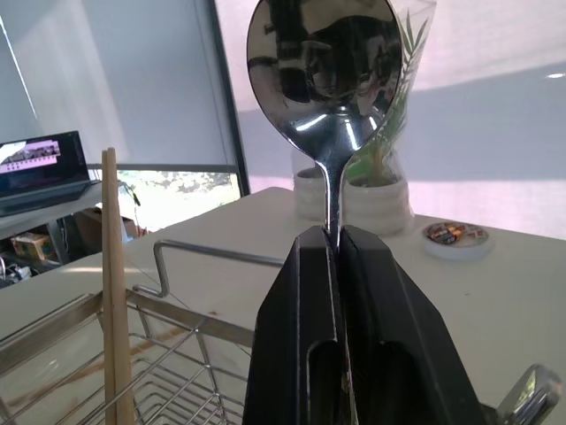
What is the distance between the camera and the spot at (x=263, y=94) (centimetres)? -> 11.1 centimetres
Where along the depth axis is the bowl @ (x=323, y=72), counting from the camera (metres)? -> 0.106 metres
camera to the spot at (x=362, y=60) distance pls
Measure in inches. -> 4.1 inches
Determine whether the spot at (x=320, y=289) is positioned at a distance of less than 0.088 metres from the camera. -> Yes
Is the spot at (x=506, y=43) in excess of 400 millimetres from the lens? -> Yes
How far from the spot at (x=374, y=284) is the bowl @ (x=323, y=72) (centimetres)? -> 6.8 centimetres
